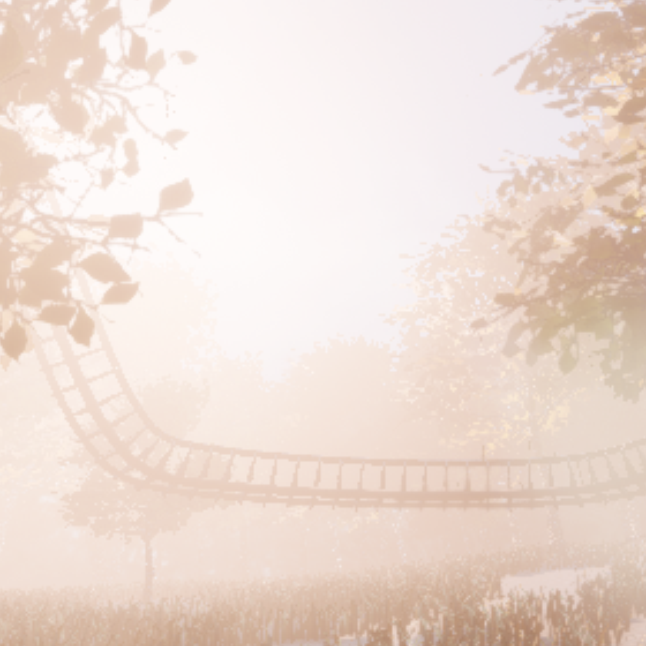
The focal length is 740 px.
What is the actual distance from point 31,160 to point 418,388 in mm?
46178

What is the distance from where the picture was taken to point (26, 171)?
8139 millimetres

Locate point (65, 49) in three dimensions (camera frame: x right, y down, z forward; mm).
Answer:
(-2320, -2577, 7478)

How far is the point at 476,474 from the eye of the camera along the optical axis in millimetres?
74768

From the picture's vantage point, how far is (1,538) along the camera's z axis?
281 ft

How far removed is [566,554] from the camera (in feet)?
142

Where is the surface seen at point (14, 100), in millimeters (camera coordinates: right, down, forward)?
(-2914, -2191, 7895)

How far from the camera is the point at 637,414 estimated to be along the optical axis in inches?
2191

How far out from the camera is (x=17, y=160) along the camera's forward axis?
26.7ft

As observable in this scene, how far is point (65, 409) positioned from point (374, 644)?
15014 mm

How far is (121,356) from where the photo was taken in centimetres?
6291

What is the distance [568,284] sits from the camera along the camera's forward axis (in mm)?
16421

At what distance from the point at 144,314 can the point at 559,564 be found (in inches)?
1800

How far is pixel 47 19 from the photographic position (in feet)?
25.2

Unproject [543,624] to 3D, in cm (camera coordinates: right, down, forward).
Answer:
(716, 962, 2270)
